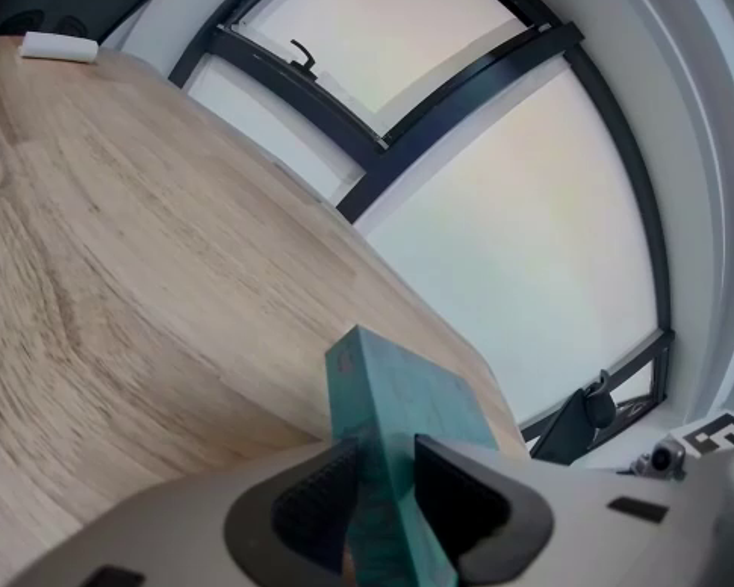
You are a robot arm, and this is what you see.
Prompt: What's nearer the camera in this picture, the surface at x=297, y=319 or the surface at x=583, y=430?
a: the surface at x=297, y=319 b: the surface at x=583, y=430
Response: a

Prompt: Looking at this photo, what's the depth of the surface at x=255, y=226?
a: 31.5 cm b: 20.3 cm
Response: b

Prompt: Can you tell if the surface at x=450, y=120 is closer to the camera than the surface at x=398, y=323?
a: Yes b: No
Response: b

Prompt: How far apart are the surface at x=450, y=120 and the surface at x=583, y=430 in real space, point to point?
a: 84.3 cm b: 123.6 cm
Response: b

